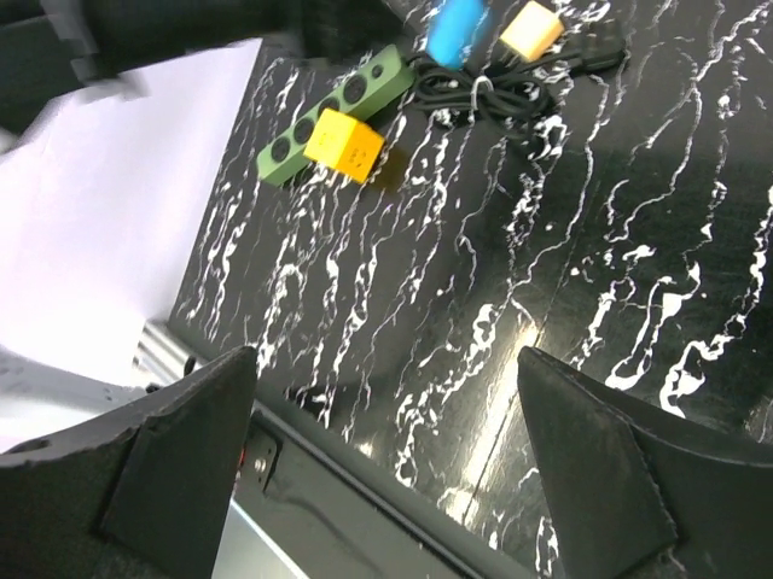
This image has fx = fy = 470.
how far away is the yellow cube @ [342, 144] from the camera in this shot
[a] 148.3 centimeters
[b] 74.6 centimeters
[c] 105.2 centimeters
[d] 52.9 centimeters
[d]
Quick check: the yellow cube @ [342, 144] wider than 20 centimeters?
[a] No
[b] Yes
[a]
